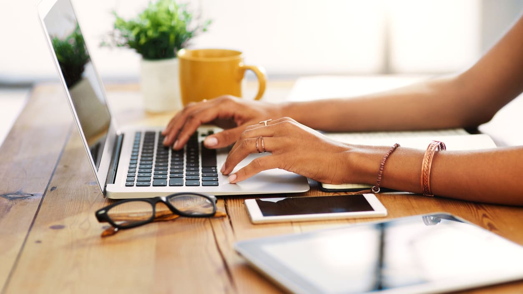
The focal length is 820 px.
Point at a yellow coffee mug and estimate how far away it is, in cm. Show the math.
Location: (214, 74)
Endpoints: (180, 74), (265, 75)
Apparent size = sqrt((265 - 180)**2 + (75 - 74)**2) = 85 px
Real size ~ 12.2 cm
Distance from the camera = focal length * real size / apparent size = 820 * 12.2 / 85 = 117.7 cm
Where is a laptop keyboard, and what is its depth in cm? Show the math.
Location: (170, 162)
Endpoints: (131, 159), (215, 167)
Apparent size = sqrt((215 - 131)**2 + (167 - 159)**2) = 84 px
Real size ~ 9.9 cm
Distance from the camera = focal length * real size / apparent size = 820 * 9.9 / 84 = 96.6 cm
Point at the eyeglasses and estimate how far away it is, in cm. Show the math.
Location: (150, 214)
Endpoints: (96, 218), (216, 201)
Apparent size = sqrt((216 - 96)**2 + (218 - 201)**2) = 121 px
Real size ~ 12.1 cm
Distance from the camera = focal length * real size / apparent size = 820 * 12.1 / 121 = 82.0 cm
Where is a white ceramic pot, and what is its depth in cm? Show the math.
Location: (160, 85)
Endpoints: (156, 60), (164, 111)
Apparent size = sqrt((164 - 156)**2 + (111 - 60)**2) = 52 px
Real size ~ 7.9 cm
Distance from the camera = focal length * real size / apparent size = 820 * 7.9 / 52 = 124.6 cm
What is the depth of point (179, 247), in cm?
78.2
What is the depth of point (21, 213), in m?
0.86
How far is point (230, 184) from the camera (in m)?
0.90
